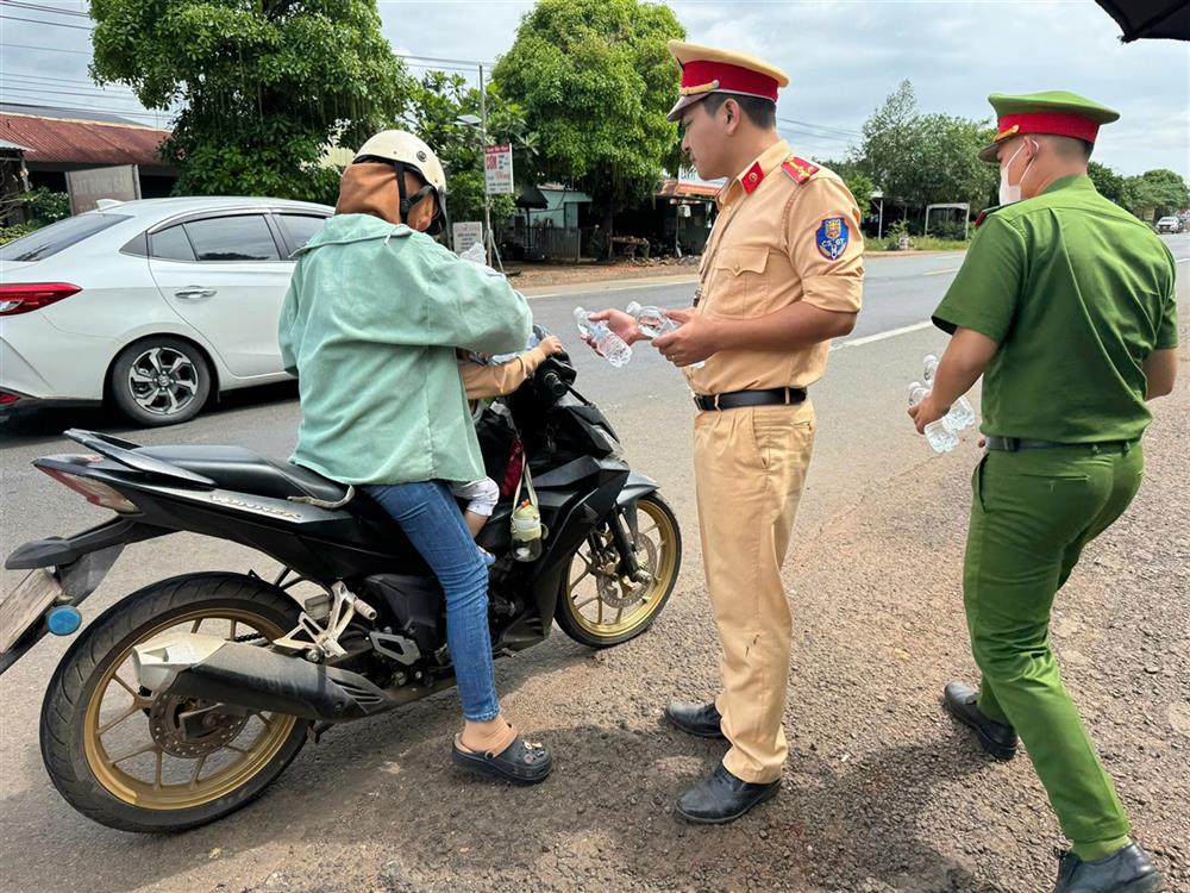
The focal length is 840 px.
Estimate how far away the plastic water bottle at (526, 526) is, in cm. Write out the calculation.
Endpoints: (523, 500), (531, 561)
Actual size ≈ 19.6 cm
Size in pixels = √((531 - 523)² + (561 - 500)²) = 62 px
Depth = focal length × actual size / size in pixels = 840 × 19.6 / 62 = 265.5 cm
